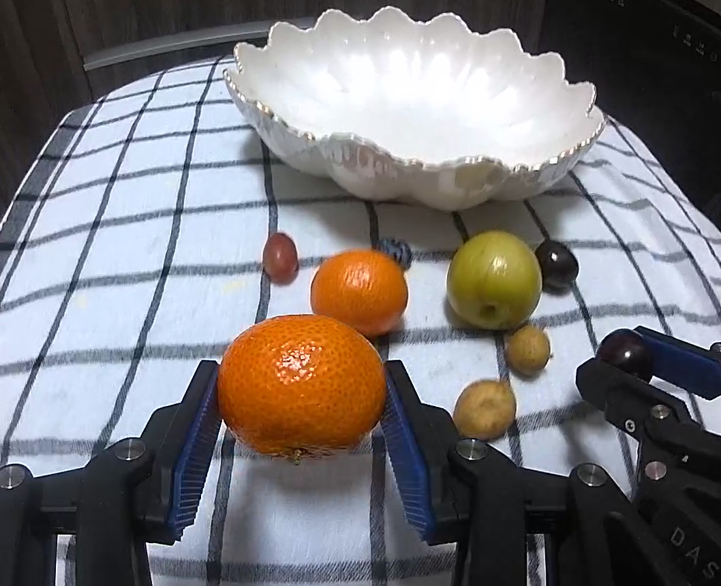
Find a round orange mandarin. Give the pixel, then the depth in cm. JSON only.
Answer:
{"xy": [302, 387], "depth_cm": 9.3}

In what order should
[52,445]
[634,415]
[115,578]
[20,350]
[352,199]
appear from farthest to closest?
[352,199], [20,350], [52,445], [634,415], [115,578]

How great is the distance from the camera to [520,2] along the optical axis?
0.706 m

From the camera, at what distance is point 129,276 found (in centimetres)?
21.5

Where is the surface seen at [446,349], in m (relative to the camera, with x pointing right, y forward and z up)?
(0.042, 0.202, -0.028)

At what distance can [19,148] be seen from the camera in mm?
693

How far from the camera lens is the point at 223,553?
13.4 cm

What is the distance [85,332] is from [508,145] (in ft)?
1.055

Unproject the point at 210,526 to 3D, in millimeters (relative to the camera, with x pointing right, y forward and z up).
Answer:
(-55, 140, -94)

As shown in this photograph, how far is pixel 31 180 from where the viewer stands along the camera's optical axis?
0.843 ft

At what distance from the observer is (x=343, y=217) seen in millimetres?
257

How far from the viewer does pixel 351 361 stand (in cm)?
10.1

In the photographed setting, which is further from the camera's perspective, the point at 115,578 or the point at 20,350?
the point at 20,350

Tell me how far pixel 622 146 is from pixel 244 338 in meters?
0.395

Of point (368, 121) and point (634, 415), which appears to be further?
point (368, 121)

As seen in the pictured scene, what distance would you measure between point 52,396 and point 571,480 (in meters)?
0.216

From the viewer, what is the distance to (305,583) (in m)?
0.130

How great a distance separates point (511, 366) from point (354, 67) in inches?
12.08
